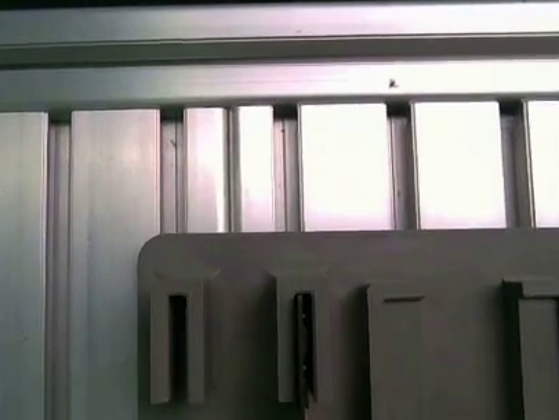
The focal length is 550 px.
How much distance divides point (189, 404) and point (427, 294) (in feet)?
0.277

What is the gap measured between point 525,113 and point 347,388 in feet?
0.370

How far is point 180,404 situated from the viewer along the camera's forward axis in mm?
172

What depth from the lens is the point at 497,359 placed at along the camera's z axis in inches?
7.05

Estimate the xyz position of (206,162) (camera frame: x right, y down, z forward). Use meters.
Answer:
(-0.025, -0.016, 0.186)

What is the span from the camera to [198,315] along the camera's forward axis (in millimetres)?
154

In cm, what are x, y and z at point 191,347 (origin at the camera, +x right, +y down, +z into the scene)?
(-2.5, 3.9, 15.3)

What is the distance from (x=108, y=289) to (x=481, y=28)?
0.511 ft

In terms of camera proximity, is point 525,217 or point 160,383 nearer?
point 160,383

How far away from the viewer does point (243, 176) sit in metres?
0.186

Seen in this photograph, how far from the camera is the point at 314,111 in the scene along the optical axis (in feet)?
0.622

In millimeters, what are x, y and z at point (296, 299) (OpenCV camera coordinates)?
(4, 25, 154)

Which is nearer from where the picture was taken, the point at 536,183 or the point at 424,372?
the point at 424,372

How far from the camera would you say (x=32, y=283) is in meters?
0.177

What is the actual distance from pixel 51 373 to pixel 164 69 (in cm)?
10.9

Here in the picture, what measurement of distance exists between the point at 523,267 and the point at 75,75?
0.539ft

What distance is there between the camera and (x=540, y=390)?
17.0cm

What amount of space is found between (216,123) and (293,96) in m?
0.028

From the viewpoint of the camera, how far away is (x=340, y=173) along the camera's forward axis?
188 millimetres

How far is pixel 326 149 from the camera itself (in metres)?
0.188

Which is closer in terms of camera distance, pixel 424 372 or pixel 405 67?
pixel 424 372
